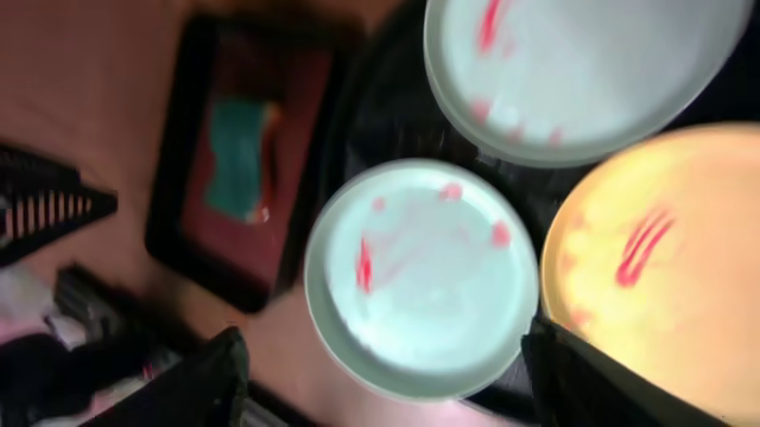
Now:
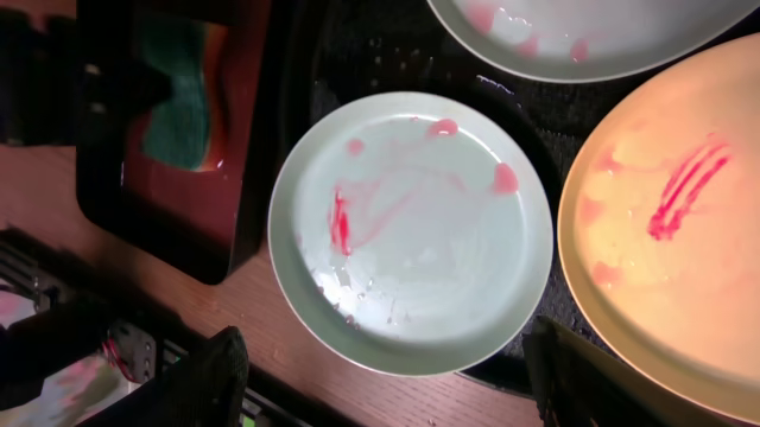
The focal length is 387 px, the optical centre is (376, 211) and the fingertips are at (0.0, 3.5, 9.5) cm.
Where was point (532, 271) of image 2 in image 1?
[522, 312]
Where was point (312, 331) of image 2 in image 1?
[337, 357]
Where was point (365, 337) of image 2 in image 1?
[381, 365]
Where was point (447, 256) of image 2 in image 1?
[452, 298]
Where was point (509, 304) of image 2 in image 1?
[502, 340]
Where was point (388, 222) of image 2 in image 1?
[405, 267]
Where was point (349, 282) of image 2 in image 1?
[369, 317]
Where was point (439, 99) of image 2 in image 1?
[448, 168]
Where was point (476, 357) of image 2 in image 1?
[475, 385]
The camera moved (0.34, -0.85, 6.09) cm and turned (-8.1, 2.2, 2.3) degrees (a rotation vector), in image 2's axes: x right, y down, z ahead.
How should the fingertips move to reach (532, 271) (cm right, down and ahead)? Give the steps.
Match in image 1: (522, 312)
Lens distortion: small
With the camera's turn undone = (522, 312) rotated by (8.1, -2.2, -2.3) degrees = (505, 249)
Shift in x = 505 - 532 = -27 px
Pixels from centre = 505 - 376 = 129 px
Depth = (focal length * move right - pixels from centre * move ahead) / shift = (387 * 0.34 - 129 * 6.09) / (-27) = (131.58 - 785.61) / (-27) = -654.03 / (-27) = 24.2 cm
Right of the camera = (x - centre x) * depth / focal length = (532 - 376) * 24.2 / 387 = 9.8 cm
Down from the camera = (y - centre y) * depth / focal length = (271 - 211) * 24.2 / 387 = 3.8 cm
Offset = (right, down, depth) - fingertips = (9.8, 3.8, 24.2) - (0.0, 3.5, 9.5) = (9.8, 0.3, 14.7) cm
Would the fingertips close on that exact spot? no
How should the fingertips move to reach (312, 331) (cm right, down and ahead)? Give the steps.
Match in image 1: (337, 357)
Lens distortion: small
With the camera's turn undone = (337, 357) rotated by (8.1, -2.2, -2.3) degrees = (328, 299)
Shift in y = 299 - 331 = -32 px
Pixels from centre = 299 - 211 = 88 px
Depth = (focal length * move down - pixels from centre * move ahead) / shift = (387 * (-0.85) - 88 * 6.09) / (-32) = (-328.95 - 535.92) / (-32) = -864.87 / (-32) = 27.0 cm
Right of the camera = (x - centre x) * depth / focal length = (312 - 376) * 27.0 / 387 = -4.5 cm
Down from the camera = (y - centre y) * depth / focal length = (331 - 211) * 27.0 / 387 = 8.4 cm
Offset = (right, down, depth) - fingertips = (-4.5, 8.4, 27.0) - (0.0, 3.5, 9.5) = (-4.5, 4.9, 17.5) cm
Would the fingertips close on that exact spot? no
